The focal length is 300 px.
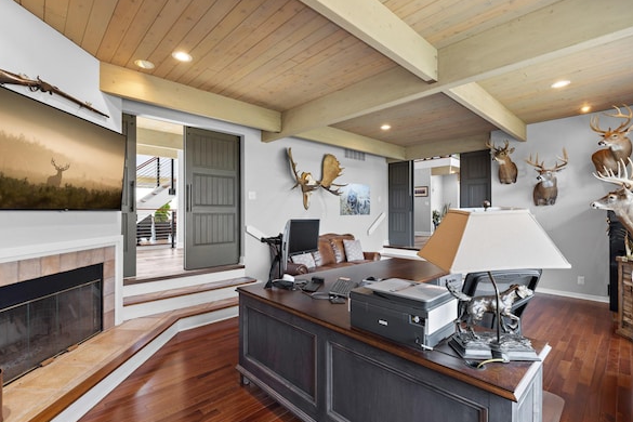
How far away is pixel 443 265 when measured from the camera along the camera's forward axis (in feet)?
3.58

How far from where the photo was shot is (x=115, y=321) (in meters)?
2.97

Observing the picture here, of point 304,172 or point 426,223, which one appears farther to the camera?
point 426,223

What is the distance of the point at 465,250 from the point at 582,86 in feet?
12.3

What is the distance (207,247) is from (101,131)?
2.09 meters

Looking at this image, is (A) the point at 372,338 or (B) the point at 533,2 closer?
(A) the point at 372,338

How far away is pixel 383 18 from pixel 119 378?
132 inches

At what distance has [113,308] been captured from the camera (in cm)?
294

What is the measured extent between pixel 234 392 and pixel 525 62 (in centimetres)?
330

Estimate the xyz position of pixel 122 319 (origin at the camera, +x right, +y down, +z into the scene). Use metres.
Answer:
(-2.01, 1.13, 3.08)

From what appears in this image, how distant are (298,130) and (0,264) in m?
3.22

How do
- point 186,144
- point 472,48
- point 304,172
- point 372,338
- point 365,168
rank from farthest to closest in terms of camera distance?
point 365,168
point 304,172
point 186,144
point 472,48
point 372,338

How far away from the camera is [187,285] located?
390 centimetres

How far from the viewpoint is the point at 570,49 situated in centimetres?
218

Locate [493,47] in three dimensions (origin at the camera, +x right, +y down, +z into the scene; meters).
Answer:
(1.37, -1.26, 2.41)

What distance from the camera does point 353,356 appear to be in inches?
61.0

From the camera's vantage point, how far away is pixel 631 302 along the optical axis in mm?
3243

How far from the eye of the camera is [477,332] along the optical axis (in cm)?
144

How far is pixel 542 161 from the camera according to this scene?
189 inches

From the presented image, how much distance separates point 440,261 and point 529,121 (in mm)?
4893

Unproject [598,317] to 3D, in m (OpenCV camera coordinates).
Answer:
(3.50, 1.33, 3.81)

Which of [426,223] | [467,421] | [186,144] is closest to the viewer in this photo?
[467,421]

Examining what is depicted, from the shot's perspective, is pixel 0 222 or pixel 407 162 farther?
pixel 407 162
